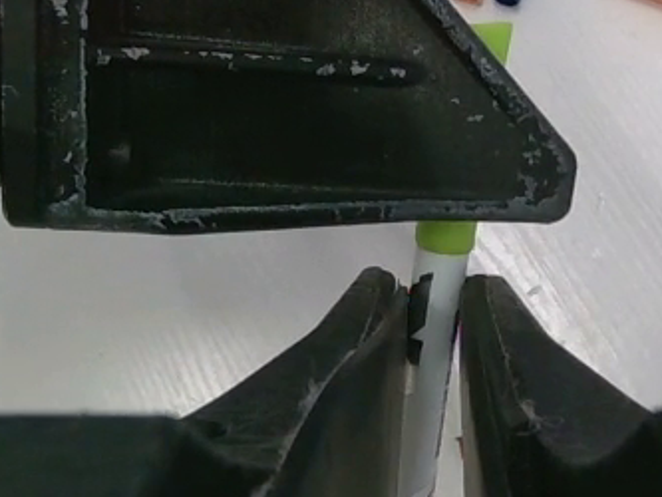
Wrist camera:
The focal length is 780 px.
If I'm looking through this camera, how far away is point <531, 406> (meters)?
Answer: 0.080 m.
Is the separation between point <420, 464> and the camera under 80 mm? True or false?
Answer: False.
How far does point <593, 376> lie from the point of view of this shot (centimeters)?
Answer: 9.0 cm.
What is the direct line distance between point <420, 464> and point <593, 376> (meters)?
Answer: 0.067 m.
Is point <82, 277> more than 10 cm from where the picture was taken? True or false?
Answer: True.
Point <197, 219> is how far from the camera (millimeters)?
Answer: 114 mm.
